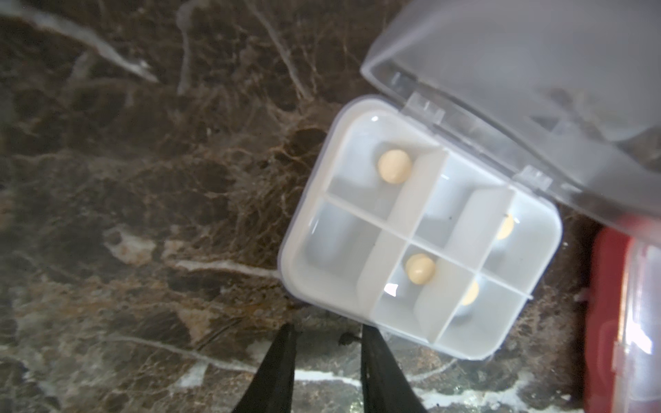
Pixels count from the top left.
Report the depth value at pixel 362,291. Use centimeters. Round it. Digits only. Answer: 9
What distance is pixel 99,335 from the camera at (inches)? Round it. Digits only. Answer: 3
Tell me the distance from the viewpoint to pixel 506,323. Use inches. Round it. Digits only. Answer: 4
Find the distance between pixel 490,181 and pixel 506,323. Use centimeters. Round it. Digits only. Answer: 5
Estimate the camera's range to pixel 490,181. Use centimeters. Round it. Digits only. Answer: 9
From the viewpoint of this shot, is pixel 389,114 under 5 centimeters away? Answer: no
